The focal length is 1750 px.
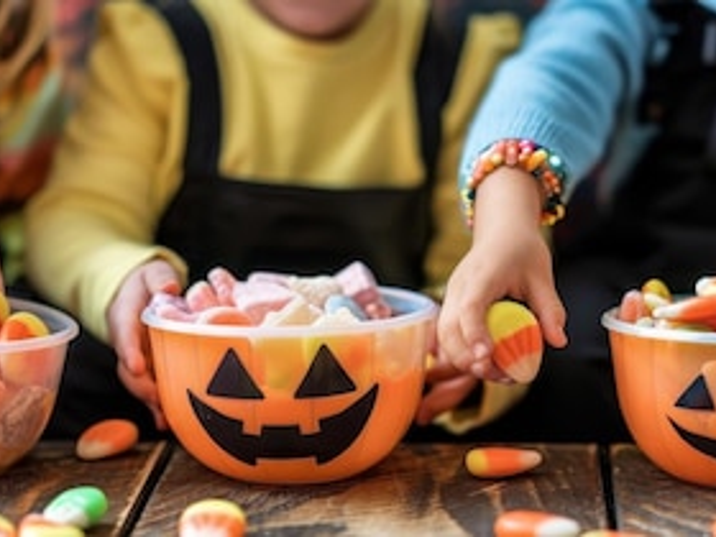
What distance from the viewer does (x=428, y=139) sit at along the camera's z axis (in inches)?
65.4

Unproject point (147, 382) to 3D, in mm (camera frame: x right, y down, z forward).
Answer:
(-155, 84, 1303)

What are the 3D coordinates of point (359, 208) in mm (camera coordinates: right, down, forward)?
(1, -57, 1649)

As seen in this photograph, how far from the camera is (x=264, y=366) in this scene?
115 centimetres

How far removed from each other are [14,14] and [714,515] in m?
0.87

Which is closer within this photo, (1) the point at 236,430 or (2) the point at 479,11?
(1) the point at 236,430

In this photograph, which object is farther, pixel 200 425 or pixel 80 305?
pixel 80 305

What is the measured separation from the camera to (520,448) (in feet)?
4.11

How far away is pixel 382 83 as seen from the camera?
1.68m

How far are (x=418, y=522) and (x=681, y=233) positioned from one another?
23.7 inches

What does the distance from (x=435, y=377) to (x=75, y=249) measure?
1.18 ft

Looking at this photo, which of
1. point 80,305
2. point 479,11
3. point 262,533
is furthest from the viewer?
point 479,11

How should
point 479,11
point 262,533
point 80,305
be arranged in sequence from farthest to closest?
1. point 479,11
2. point 80,305
3. point 262,533

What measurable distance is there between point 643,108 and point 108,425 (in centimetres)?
64

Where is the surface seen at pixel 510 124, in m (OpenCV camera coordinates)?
(0.12, -0.11, 1.35)

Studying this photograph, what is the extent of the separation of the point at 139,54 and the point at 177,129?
0.25 feet

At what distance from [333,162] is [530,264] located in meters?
0.51

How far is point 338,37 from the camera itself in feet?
5.50

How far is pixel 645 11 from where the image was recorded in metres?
1.64

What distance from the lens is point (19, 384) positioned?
1.20 meters

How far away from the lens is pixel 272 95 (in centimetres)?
166

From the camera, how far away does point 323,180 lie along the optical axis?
1659 mm
